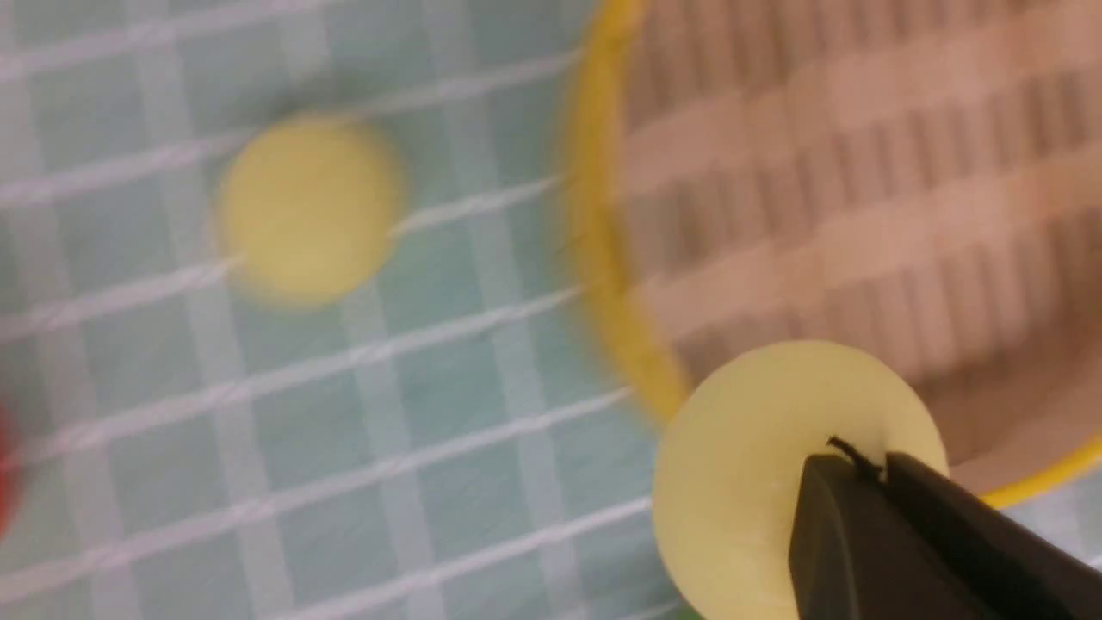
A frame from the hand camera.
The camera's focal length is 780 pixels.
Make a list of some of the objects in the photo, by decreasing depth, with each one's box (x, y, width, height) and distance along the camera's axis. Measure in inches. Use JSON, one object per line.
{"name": "red object", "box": [0, 409, 18, 127], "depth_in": 10.3}
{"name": "brown woven basket", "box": [613, 0, 489, 493], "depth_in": 10.2}

